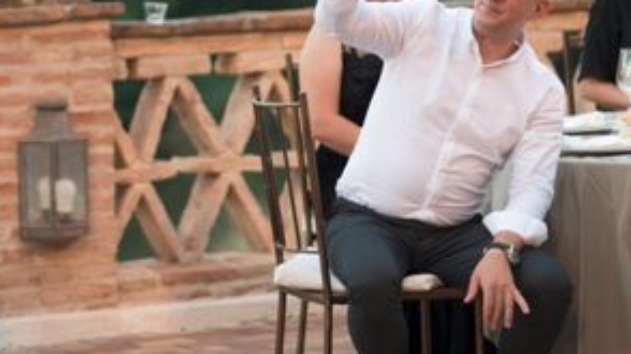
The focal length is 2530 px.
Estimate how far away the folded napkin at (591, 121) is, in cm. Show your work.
Endpoints: (563, 123), (618, 121)
Actual size ≈ 14.0 cm
Size in the image = √((618 − 563)² + (123 − 121)²) = 55 px
Depth = focal length × actual size / size in the image = 2530 × 14.0 / 55 = 644.0 cm
